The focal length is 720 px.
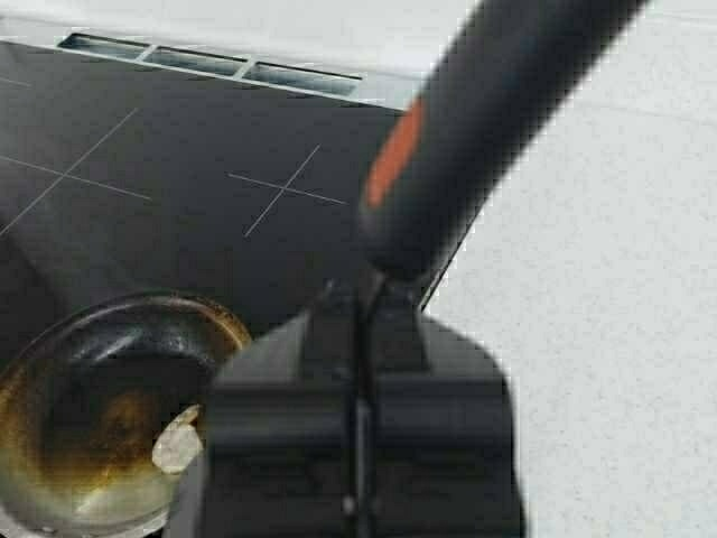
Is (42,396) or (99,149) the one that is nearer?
(42,396)

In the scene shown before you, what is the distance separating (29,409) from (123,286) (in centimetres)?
13.0

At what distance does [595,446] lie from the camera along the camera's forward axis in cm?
46.4

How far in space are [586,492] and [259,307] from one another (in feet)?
0.894

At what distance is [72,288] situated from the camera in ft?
1.948

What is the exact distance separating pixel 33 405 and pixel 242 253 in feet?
0.635

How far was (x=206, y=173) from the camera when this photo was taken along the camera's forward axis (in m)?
0.678

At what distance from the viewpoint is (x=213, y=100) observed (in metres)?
0.759

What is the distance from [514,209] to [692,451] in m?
0.243

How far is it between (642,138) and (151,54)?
554 mm

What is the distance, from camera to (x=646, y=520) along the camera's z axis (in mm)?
430

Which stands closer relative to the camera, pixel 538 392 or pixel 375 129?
pixel 538 392

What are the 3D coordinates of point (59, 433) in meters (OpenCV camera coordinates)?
(-0.226, 0.122, 0.493)

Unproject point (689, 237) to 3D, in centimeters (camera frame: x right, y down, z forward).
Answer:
(23.9, -1.4, 57.3)

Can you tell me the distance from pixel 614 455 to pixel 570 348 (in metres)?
0.086

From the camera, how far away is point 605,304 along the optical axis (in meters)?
0.539

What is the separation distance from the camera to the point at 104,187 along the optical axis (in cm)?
67.9

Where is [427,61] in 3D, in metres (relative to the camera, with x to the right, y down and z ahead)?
(0.037, -0.192, 0.714)

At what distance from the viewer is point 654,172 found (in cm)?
62.7

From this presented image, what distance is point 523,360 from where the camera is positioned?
0.514 meters
